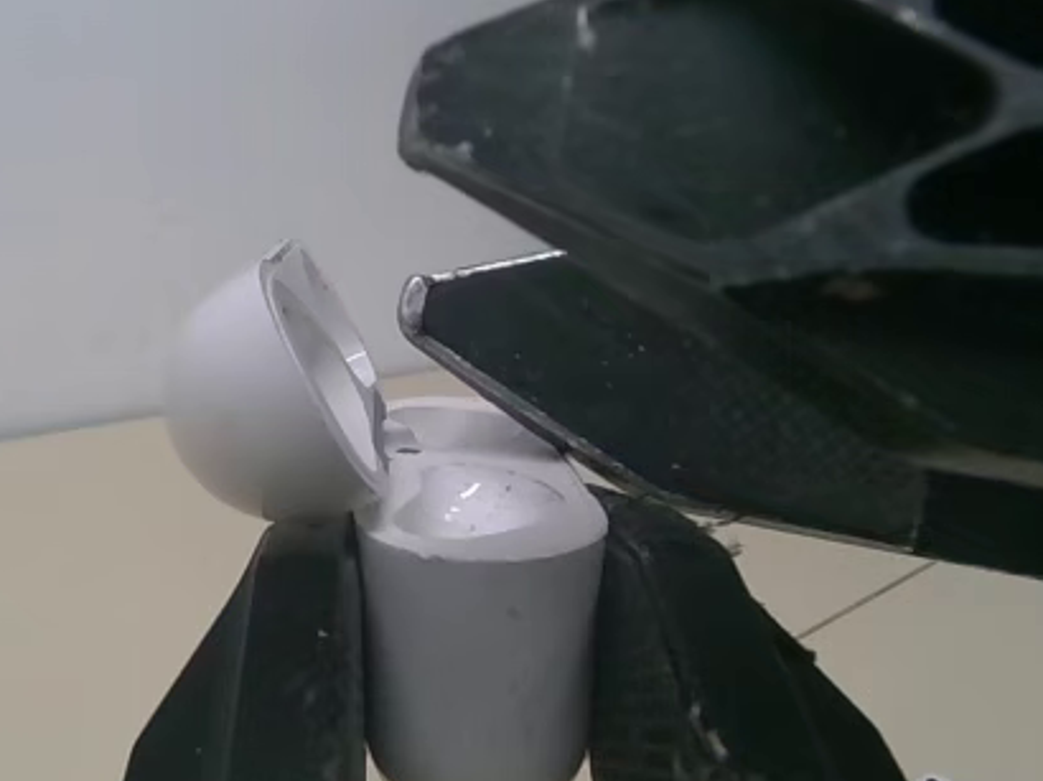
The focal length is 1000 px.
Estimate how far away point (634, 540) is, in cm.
7.9
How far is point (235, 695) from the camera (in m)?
0.065
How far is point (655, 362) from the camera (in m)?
0.093
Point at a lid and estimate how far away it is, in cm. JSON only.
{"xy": [273, 410], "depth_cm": 7.9}
